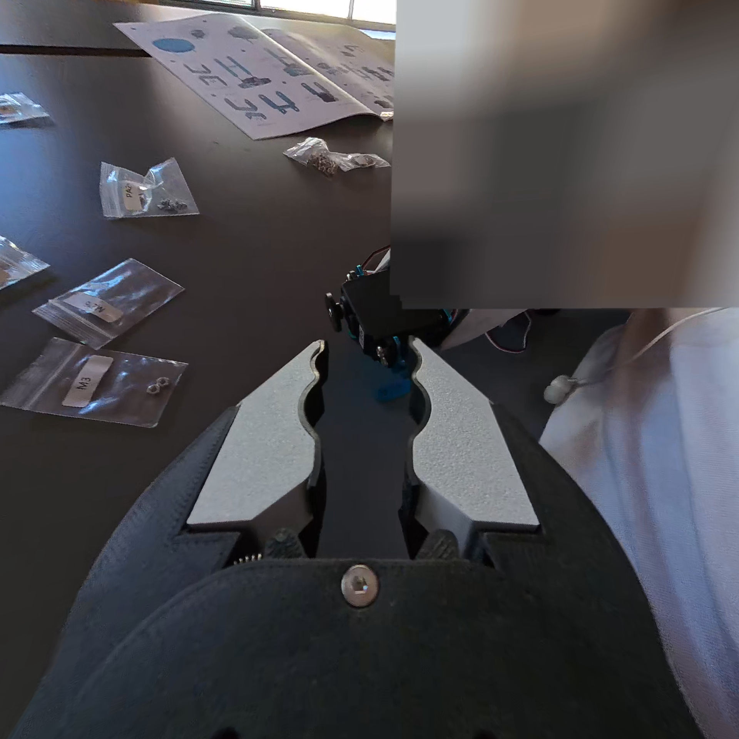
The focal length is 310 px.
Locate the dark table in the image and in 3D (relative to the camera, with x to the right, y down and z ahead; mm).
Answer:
(239,248), at (-97, -91, 232)

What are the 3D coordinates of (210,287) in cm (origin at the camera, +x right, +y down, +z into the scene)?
(-10.5, -5.4, 20.6)

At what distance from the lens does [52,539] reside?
122 mm

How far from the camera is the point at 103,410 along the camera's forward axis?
15.1 centimetres

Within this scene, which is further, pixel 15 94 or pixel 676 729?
pixel 15 94

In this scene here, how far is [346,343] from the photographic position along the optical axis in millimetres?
209

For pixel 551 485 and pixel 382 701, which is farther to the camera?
pixel 551 485

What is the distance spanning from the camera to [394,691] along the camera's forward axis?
0.132 feet

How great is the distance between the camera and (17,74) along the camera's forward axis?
11.04 inches

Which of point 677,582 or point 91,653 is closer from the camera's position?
point 91,653

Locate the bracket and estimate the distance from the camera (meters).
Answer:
[390, 390], 0.196 meters

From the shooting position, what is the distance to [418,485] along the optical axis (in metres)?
0.071

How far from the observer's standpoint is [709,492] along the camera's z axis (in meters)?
0.126

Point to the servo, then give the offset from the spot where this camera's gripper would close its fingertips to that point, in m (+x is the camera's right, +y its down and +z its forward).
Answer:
(368, 303), offset (0.000, -0.018, 0.000)

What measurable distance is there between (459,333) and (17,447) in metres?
0.206

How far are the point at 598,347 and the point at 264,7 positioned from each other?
4494 mm

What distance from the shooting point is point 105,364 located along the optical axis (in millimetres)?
162

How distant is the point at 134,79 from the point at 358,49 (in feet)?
1.476

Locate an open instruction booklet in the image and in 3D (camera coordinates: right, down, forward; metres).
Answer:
[272, 72], at (-0.125, -0.382, 0.399)

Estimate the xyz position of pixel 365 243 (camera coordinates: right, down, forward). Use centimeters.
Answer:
(-0.4, -11.0, 27.2)

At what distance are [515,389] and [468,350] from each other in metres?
0.043
